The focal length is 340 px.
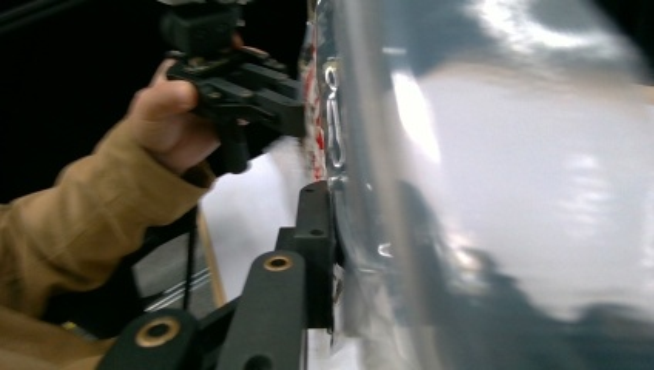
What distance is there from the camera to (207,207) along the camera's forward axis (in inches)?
20.04

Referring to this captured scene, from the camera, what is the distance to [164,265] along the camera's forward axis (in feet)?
4.839

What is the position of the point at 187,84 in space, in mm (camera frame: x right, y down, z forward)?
(-106, -77, 254)

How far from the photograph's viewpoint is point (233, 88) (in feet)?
0.811

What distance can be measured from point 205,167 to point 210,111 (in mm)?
137

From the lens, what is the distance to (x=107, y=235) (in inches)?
14.19

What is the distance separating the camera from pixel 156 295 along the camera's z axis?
1339mm

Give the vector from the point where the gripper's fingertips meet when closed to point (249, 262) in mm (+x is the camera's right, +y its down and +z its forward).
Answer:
(-98, 83, 273)

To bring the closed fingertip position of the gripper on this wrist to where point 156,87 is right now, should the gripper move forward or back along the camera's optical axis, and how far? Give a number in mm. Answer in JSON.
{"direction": "forward", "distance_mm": 156}

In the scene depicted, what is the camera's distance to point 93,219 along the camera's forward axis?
34.9cm

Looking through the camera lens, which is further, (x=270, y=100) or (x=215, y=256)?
(x=215, y=256)

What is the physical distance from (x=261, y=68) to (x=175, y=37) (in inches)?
2.64

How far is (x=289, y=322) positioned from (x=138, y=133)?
1.007 feet

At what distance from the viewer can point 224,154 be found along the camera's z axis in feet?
1.083

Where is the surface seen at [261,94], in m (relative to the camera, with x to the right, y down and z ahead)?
(-0.045, -0.062, 0.230)

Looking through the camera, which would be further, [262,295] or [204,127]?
[204,127]

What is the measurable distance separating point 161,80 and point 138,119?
50mm

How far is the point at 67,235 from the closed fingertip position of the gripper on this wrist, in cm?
37.6

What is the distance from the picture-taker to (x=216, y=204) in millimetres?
508

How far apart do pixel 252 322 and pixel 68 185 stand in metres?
0.388

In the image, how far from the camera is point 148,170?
0.330m

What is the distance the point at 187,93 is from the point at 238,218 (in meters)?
0.241

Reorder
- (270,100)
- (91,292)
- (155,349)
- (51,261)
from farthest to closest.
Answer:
(91,292), (51,261), (270,100), (155,349)

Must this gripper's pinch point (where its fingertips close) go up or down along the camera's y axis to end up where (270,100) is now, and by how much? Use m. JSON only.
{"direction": "up", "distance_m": 0.063}

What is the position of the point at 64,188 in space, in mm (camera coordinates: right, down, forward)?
(-276, 4, 350)

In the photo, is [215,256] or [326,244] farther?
[215,256]

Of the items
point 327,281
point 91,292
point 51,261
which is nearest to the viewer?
point 327,281
